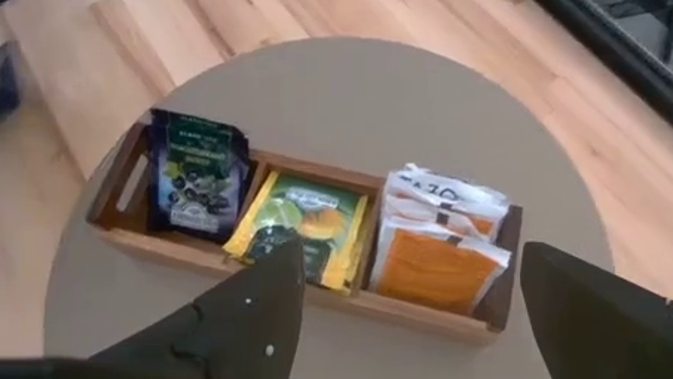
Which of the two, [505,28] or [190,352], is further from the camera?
[505,28]

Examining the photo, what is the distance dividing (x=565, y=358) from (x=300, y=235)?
197 mm

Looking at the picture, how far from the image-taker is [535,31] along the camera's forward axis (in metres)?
0.39

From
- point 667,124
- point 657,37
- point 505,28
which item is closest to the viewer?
point 667,124

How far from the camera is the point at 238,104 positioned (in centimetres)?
38.1

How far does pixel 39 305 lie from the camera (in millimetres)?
334

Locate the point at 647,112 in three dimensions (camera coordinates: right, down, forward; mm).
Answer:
(241, -60, 352)

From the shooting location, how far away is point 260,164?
1.008ft

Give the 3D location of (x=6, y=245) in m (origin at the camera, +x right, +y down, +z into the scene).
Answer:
(-0.229, 0.039, 0.353)

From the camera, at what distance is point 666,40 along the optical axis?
1351mm

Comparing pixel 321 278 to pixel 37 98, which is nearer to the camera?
pixel 321 278

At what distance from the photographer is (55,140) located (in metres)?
0.39

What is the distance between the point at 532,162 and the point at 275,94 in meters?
0.20

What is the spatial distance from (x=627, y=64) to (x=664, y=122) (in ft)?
0.17

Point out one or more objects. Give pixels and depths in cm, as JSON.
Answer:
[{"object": "navy packet", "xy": [196, 176], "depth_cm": 31.1}]

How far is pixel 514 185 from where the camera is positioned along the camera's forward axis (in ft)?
1.11

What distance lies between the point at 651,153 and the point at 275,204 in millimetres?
277

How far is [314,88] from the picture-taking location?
1.255ft
